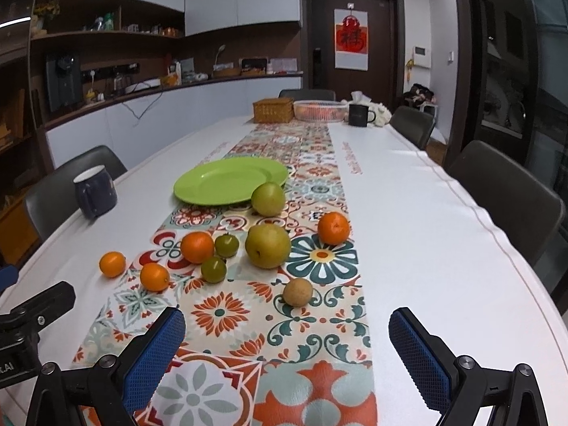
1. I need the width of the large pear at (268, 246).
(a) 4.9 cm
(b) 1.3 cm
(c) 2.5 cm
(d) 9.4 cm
a
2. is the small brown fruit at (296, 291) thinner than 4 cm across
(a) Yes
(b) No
a
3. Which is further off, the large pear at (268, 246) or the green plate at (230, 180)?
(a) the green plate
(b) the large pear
a
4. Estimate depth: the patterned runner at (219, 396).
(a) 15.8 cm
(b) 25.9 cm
a
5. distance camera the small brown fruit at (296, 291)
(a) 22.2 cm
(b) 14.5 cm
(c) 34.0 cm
a
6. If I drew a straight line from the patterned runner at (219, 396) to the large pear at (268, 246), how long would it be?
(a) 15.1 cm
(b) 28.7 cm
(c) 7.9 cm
a
